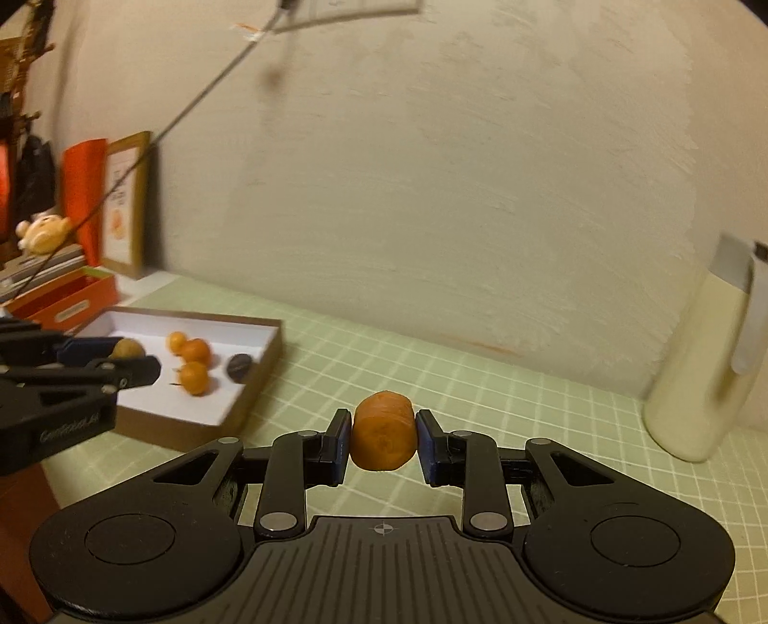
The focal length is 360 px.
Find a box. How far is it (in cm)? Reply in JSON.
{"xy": [262, 367], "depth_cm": 39.3}
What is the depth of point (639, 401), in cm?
42.1
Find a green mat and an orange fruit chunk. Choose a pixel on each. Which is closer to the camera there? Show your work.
Green mat: at (480, 384), depth ≈ 44.6 cm
Orange fruit chunk: at (383, 438), depth ≈ 12.5 cm
Depths: 12.5 < 44.6
Closer: orange fruit chunk
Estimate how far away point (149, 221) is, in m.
0.731
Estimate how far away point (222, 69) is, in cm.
49.3
